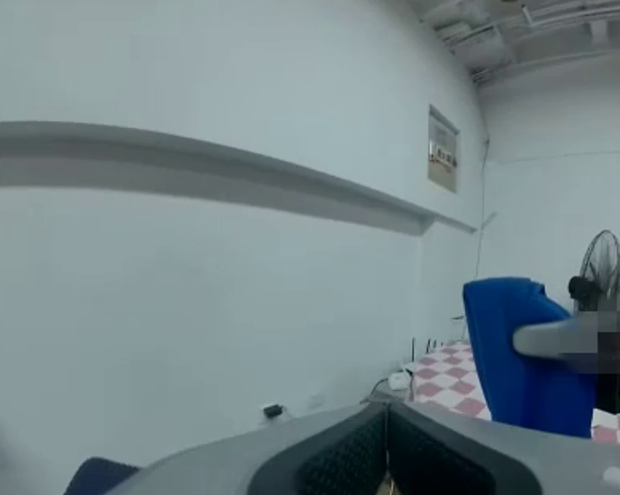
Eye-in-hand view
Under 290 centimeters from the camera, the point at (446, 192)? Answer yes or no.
Yes
